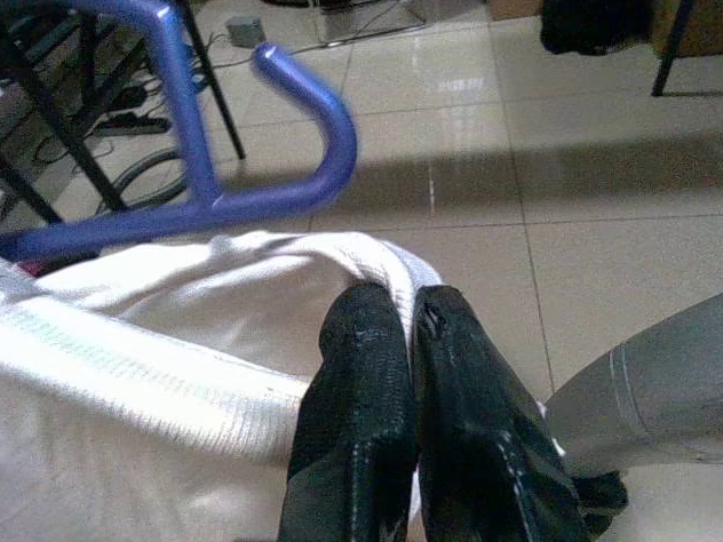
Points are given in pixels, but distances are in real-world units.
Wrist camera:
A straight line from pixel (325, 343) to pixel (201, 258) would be 6.2 cm long.
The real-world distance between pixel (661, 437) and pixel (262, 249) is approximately 34.5 cm.
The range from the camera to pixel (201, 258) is 12.4 cm.
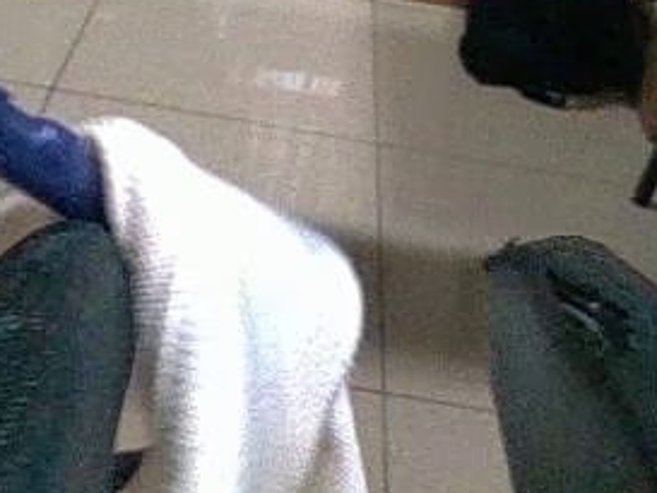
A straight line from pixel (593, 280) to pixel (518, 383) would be 1.3 cm long.
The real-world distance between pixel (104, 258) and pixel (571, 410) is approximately 4.2 cm.
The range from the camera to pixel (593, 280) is 8.4 cm.
